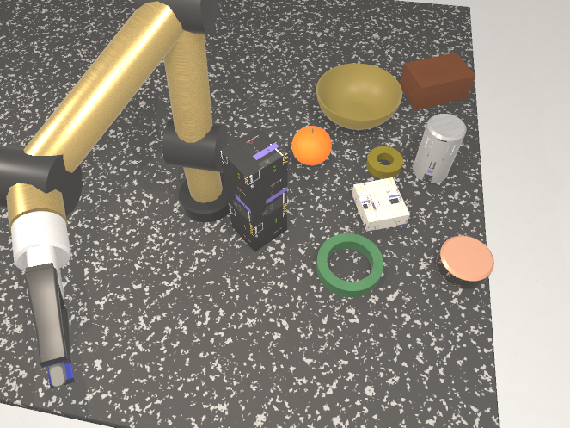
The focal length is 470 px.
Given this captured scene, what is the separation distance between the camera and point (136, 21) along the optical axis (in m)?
0.564

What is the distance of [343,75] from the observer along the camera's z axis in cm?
102.2

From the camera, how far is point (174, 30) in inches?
22.87

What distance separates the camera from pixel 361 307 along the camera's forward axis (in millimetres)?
755

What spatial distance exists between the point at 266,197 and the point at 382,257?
0.729 ft

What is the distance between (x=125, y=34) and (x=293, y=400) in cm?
53.6

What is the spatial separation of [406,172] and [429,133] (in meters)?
0.116

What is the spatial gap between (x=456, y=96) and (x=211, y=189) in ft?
1.899

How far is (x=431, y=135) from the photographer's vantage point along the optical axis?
818 mm

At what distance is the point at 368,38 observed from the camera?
1.167m

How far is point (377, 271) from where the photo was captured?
76.6 centimetres

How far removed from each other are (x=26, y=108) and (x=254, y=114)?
1.662ft

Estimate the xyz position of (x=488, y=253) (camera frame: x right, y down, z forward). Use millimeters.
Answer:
(332, 65, 773)

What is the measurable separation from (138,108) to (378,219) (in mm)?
578

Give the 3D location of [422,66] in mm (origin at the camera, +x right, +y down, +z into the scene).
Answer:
(291, -311, 1006)

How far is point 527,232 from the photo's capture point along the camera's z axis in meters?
1.963

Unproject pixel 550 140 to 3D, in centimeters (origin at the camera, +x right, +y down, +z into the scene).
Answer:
(125.6, -34.5, 226.0)

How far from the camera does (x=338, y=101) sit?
102.6 centimetres
